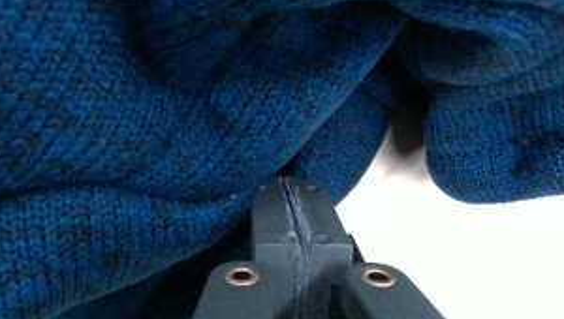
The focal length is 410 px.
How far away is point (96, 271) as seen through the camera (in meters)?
0.09

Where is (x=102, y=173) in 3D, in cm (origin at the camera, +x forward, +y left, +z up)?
(8.3, 3.8, -0.3)

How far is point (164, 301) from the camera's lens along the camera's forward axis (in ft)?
0.34

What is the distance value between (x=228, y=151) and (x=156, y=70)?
0.03 meters

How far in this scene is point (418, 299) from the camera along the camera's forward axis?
0.225ft

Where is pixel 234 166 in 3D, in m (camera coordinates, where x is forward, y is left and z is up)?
(0.101, 0.012, -0.002)

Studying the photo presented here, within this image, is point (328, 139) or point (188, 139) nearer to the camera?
point (188, 139)

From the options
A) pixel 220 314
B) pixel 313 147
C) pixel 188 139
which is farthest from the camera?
pixel 313 147

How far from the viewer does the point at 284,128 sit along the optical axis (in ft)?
0.33

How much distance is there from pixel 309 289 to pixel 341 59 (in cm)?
5.6

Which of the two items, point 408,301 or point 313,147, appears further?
point 313,147

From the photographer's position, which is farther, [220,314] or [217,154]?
[217,154]

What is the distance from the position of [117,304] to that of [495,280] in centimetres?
13.8

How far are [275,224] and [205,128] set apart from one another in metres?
0.03

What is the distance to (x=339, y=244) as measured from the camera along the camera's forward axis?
8.2 cm

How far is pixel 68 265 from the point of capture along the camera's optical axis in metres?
0.08

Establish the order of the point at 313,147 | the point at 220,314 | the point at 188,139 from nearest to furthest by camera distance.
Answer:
1. the point at 220,314
2. the point at 188,139
3. the point at 313,147

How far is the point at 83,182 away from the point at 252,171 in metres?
0.04

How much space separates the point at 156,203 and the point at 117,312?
1.67 inches

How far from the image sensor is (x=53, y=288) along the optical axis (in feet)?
0.26

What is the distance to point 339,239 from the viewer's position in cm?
8.3

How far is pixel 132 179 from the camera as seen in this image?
0.09m

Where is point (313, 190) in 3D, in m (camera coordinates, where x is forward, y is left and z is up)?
(0.113, -0.008, -0.009)
